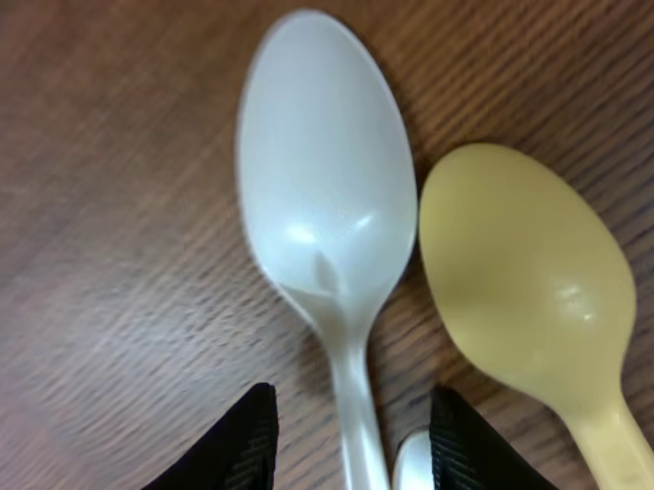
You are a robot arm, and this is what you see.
Tell me how far into the scene the yellow spoon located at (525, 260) sits, measured from the camera.
=> 7.7 cm.
Left/right offset of the yellow spoon with respect to the end effector?
=> Right 3.0 cm.
by how far is the yellow spoon above or below the gripper axis in the wrist cam image
=> Up 3.6 cm.
